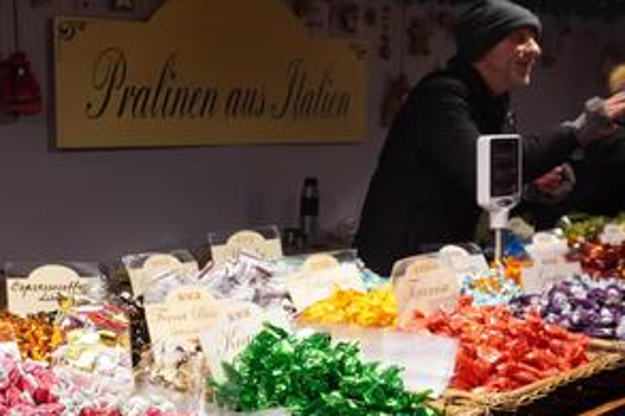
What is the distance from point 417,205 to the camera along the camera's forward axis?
9.72 ft

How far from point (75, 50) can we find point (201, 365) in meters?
2.82

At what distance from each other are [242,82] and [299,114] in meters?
0.44

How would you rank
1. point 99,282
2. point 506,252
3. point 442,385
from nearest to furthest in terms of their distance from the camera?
point 442,385, point 99,282, point 506,252

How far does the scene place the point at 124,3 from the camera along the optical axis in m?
4.28

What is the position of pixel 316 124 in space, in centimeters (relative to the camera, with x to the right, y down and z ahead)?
(2, -45, 518)

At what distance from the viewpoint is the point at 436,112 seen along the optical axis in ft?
9.36

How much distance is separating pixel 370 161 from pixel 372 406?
13.3 feet

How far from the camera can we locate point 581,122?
9.33 feet

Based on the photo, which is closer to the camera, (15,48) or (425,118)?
(425,118)

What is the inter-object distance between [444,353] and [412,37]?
4.13 meters

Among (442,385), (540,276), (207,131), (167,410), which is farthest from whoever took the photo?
(207,131)

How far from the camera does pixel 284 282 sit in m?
2.19

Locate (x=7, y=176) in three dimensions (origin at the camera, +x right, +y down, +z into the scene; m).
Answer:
(-1.32, -0.14, 3.96)

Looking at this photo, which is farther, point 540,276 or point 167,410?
point 540,276

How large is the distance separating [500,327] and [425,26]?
3995 millimetres

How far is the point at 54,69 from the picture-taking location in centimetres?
406

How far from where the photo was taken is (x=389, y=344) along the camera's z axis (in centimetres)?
181

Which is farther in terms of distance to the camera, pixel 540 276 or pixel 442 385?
pixel 540 276

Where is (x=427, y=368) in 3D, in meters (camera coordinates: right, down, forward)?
(0.21, 0.29, 1.73)

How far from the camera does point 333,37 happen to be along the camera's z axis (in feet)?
17.1

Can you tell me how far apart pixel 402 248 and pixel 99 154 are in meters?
1.83

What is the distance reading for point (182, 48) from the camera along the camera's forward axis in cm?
450
